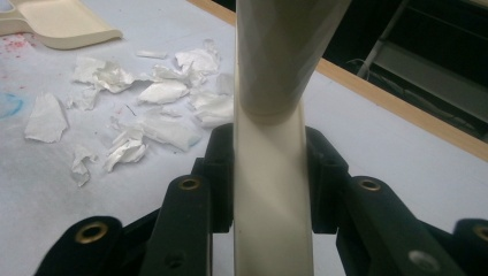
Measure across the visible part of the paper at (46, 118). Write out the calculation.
Physical size ≈ 4.0 cm
Edge pixels: (31, 113), (66, 125)
Size in the image = √((66 - 31)² + (125 - 113)²) = 37 px
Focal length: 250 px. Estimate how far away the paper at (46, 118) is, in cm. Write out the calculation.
Depth = focal length · physical size / size in the image = 250 · 4.0 / 37 = 27.0 cm
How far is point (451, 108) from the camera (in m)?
1.437
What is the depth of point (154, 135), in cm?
27.0
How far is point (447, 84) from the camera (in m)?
1.366
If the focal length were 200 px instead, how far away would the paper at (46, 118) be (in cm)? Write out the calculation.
Depth = focal length · physical size / size in the image = 200 · 4.0 / 37 = 21.6 cm
